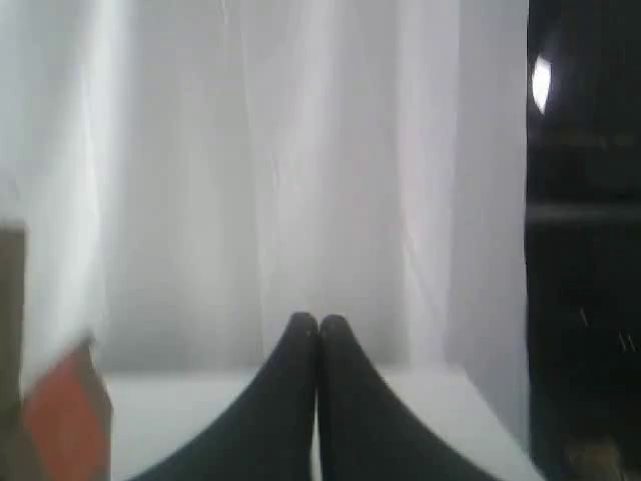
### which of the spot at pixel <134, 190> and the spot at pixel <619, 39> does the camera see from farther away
the spot at pixel <619, 39>

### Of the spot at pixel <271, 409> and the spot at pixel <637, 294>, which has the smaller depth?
the spot at pixel <271, 409>

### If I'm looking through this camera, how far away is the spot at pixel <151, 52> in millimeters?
743mm

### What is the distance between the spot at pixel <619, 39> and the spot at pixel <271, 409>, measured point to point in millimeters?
1502mm

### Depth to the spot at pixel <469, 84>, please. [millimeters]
763mm

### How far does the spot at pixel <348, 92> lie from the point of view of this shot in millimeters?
758mm

